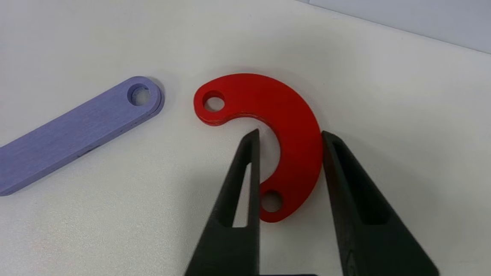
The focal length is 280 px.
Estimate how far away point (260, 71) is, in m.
0.14
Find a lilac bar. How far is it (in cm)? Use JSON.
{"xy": [76, 131], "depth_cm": 12.2}
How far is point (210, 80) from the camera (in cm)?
13.5
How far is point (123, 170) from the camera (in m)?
0.13
